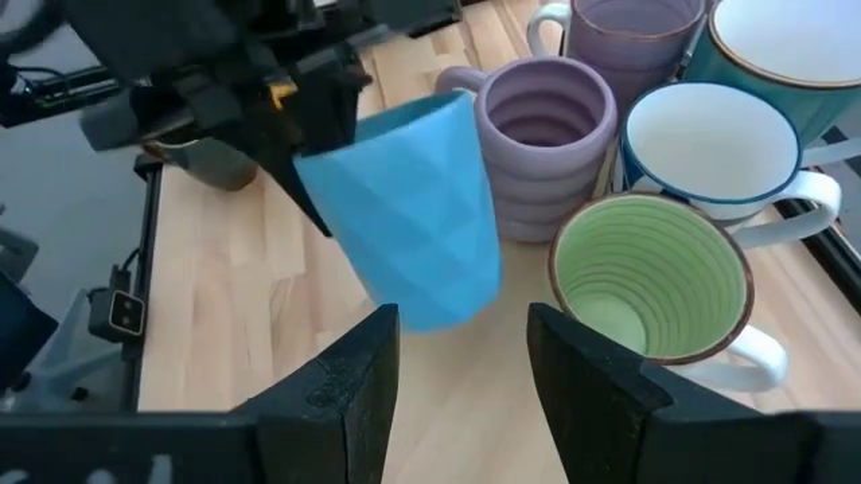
Pulling a string tight with the blue mug at pixel (417, 215) as the anchor and the green mug at pixel (653, 276) as the far end, which way does it stretch in the image, right or left?
A: right
B: left

A

If a robot asked for the rightmost of the green mug at pixel (653, 276) and the blue mug at pixel (417, 215) picked the green mug at pixel (653, 276), did it make a mistake?
A: yes
B: no

B

If this photo were flipped upside down, would the blue mug at pixel (417, 215) appear below the ribbed lavender mug at pixel (538, 135)?
A: no
B: yes

A

If this photo were converted to a disparity image with closer points shown lighter, which would be lighter, the ribbed lavender mug at pixel (538, 135) or the blue mug at pixel (417, 215)?
A: the ribbed lavender mug
B: the blue mug

B

Would telling the robot to swing its gripper leftward in the camera frame send it toward it or away from it, with respect to the ribbed lavender mug at pixel (538, 135)?
A: toward it
B: away from it

B

